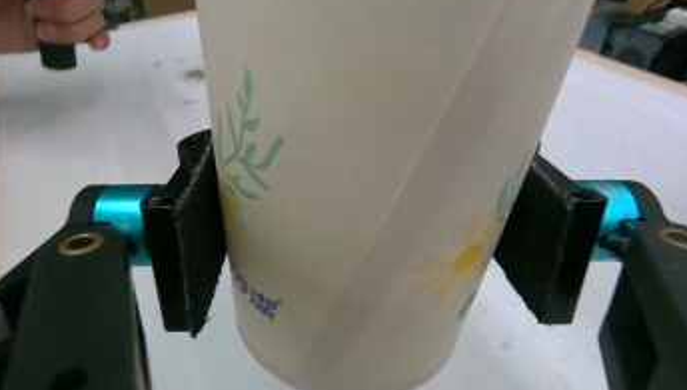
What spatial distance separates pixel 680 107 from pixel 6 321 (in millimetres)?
452

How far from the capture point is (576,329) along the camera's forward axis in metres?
0.20

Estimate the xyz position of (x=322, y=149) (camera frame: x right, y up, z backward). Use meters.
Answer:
(-0.003, 0.007, -0.061)

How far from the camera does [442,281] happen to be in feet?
0.26

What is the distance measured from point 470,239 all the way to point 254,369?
14.0 centimetres

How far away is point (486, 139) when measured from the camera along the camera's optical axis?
63 millimetres

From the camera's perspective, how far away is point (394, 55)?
5.2cm

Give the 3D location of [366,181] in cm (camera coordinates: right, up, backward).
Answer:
(0.3, 0.2, -6.3)

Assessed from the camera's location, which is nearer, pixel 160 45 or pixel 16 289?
pixel 16 289

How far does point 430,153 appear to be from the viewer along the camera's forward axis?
61 mm

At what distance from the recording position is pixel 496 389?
7.09 inches

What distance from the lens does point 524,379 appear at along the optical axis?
0.603 feet

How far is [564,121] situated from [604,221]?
29.7 centimetres

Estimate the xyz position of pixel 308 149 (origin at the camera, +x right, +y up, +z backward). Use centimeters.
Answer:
(-0.5, 0.7, -6.2)

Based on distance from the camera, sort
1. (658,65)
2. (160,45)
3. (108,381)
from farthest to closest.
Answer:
(658,65)
(160,45)
(108,381)

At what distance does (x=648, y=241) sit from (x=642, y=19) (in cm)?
177.2

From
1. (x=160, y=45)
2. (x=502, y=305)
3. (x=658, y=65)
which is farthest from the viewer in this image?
(x=658, y=65)

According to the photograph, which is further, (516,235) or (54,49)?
(54,49)

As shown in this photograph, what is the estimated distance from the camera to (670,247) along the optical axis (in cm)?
6.9

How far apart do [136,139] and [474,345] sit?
26.6 centimetres

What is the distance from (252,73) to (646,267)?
6.5 centimetres

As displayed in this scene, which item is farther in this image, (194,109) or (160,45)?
(160,45)

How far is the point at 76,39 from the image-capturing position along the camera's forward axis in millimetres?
287
